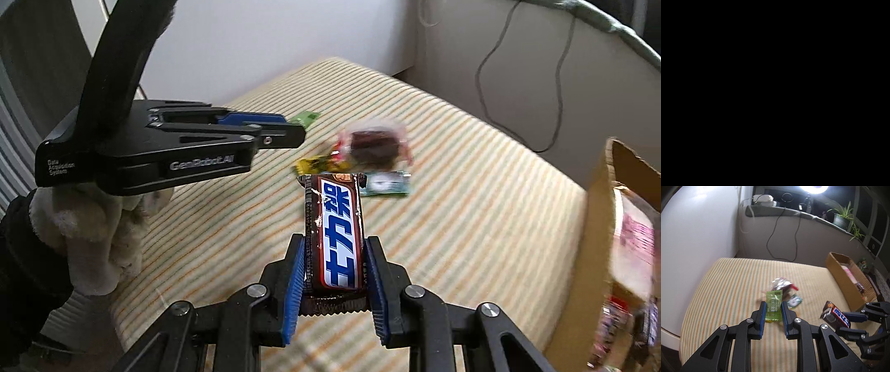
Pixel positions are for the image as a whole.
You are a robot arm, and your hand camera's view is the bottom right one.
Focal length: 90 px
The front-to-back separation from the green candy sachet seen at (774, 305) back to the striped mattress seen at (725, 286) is 3.3 inches.
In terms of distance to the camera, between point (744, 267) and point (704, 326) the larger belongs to point (744, 267).
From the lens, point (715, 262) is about 10.3 inches away.
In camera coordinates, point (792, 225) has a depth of 18.2 inches.
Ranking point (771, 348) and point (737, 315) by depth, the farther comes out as point (737, 315).
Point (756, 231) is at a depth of 19.2 inches.
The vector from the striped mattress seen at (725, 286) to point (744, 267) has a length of 3.3 inches.
